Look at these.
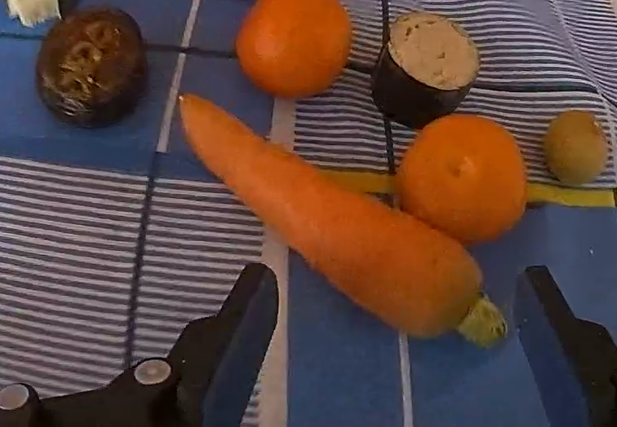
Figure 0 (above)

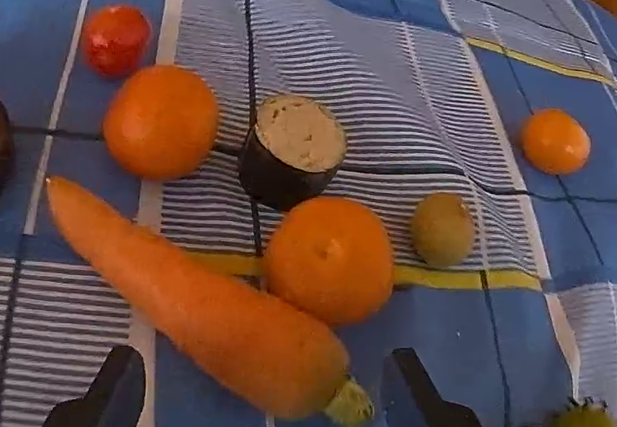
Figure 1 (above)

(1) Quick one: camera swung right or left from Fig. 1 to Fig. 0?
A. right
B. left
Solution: B.
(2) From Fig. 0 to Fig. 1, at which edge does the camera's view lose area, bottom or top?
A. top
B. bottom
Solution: B.
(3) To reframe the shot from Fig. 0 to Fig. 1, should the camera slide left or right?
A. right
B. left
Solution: A.
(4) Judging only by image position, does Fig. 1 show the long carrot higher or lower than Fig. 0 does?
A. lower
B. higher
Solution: A.
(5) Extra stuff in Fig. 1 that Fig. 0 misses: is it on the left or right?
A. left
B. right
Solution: B.
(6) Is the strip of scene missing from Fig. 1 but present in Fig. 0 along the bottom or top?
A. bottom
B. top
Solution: A.
